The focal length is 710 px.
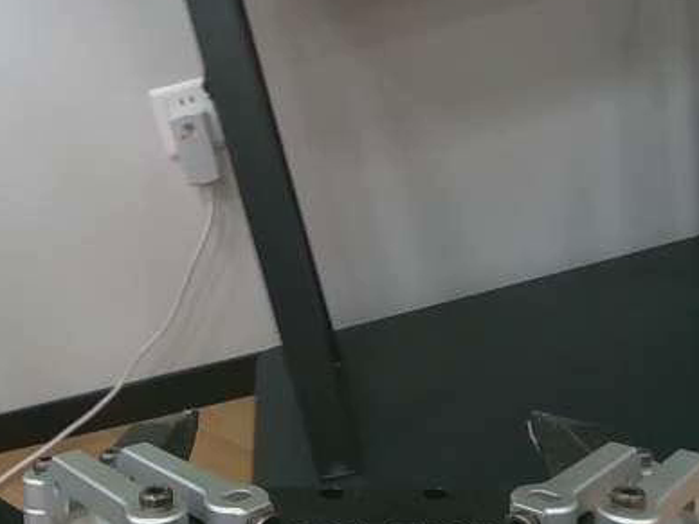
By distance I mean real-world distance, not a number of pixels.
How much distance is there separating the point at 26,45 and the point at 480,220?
0.603 m

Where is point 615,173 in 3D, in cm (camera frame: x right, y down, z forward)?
(34.6, -11.5, 92.5)

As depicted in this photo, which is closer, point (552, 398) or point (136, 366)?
point (552, 398)

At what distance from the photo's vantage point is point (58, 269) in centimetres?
92.8

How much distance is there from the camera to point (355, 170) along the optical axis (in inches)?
35.52

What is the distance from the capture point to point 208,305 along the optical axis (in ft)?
3.141

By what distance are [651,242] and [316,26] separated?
1.737 ft

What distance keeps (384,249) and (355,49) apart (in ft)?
0.850

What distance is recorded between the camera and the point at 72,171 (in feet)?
2.897

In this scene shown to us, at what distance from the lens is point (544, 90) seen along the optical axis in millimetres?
882

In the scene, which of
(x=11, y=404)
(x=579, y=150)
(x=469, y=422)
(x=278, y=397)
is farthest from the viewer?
(x=11, y=404)

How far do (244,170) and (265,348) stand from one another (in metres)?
0.438

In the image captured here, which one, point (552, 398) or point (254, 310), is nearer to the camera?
point (552, 398)

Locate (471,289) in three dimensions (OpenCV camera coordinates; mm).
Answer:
(166, 37, 969)

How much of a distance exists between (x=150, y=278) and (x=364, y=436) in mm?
400

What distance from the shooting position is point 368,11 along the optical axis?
2.741 feet

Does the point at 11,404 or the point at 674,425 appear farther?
the point at 11,404

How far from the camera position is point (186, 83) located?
850mm

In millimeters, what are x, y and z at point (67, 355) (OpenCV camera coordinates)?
(-395, 131, 973)

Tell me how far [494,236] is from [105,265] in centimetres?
52.0

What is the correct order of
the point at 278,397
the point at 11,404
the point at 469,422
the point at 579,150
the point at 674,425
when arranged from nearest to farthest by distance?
the point at 674,425, the point at 469,422, the point at 278,397, the point at 579,150, the point at 11,404

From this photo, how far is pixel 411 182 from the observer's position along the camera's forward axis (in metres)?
0.913

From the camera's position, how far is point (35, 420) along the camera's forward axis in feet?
3.263
